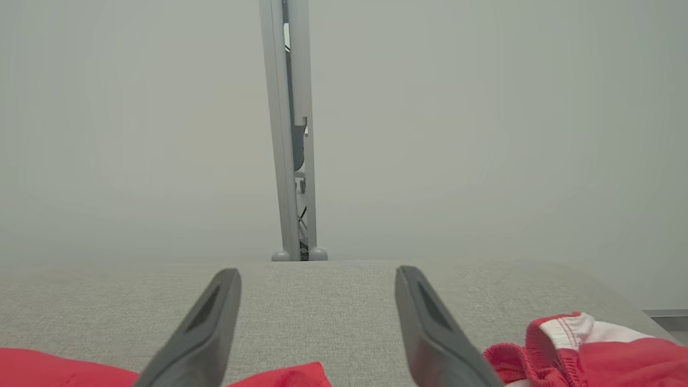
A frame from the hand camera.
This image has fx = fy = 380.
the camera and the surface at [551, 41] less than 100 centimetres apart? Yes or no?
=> Yes
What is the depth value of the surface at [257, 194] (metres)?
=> 0.73 metres
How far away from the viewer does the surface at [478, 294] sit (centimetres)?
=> 40 centimetres
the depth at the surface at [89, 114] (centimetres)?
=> 66 centimetres
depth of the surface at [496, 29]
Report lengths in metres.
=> 0.67 metres
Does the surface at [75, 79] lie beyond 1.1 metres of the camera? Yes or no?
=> No
